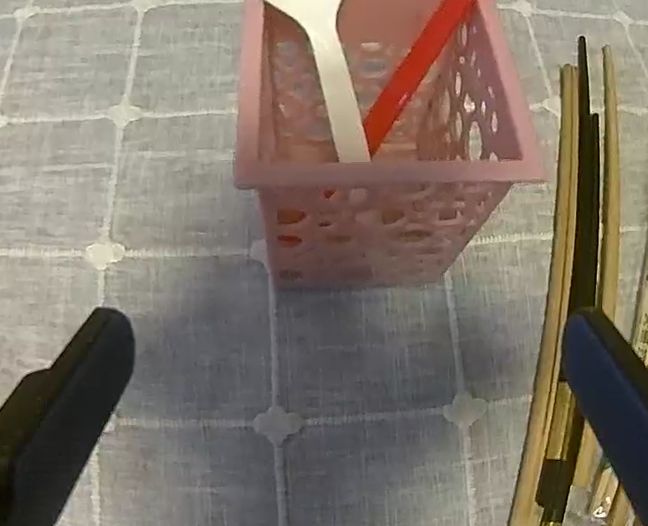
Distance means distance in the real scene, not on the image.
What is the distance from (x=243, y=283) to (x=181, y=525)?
0.330ft

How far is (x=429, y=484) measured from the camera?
0.639ft

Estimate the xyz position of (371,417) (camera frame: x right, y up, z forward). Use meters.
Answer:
(0.018, -0.060, 0.202)

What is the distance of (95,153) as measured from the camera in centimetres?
23.0

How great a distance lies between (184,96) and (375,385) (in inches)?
6.10

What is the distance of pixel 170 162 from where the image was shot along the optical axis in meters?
0.231

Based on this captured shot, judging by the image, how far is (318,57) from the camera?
14.9 centimetres

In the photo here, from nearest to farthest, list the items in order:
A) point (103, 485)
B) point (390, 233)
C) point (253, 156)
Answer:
point (253, 156)
point (390, 233)
point (103, 485)

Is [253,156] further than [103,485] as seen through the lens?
No

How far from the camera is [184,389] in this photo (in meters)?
0.202

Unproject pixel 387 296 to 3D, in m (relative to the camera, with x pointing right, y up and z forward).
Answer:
(0.025, -0.014, 0.218)

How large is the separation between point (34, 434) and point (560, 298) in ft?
0.670

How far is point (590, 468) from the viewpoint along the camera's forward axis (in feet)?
0.638

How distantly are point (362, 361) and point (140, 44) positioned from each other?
0.612ft

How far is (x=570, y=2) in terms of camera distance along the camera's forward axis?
10.93 inches

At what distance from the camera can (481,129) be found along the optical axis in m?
0.155

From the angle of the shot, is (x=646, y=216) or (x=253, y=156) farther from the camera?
(x=646, y=216)

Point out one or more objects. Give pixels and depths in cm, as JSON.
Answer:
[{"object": "pink basket", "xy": [383, 193], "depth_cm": 13.8}]
